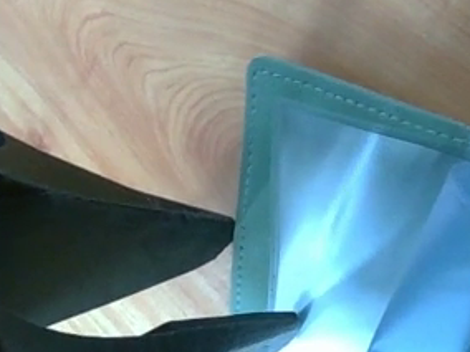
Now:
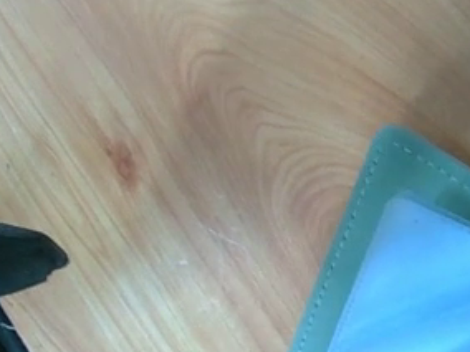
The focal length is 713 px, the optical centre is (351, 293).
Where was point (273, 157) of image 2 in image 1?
[164, 101]
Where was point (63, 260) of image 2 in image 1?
moved
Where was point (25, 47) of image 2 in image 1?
out of view
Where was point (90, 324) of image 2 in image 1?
hidden
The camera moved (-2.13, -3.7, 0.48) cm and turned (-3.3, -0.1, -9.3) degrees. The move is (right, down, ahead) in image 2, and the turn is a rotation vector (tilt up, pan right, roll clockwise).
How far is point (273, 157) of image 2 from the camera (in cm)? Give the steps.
Same point in image 1: (164, 101)
Lens distortion: small
Without the rotation = (164, 101) rotated by (3.3, 0.1, 9.3) degrees = (199, 28)
Disparity in y = 28 − 157 = -129 px
Pixels from centre = 28 − 293 = -265 px
Depth = (focal length × move down − pixels from centre × move ahead) ÷ disparity = (713 × (-3.7) − (-265) × 0.48) ÷ (-129) = (-2638.1 − (-127.2)) ÷ (-129) = -2510.9 ÷ (-129) = 19.5 cm
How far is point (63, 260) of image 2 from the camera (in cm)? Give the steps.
Same point in image 1: it moved, so can't triangulate
Depth ≈ 15.5 cm
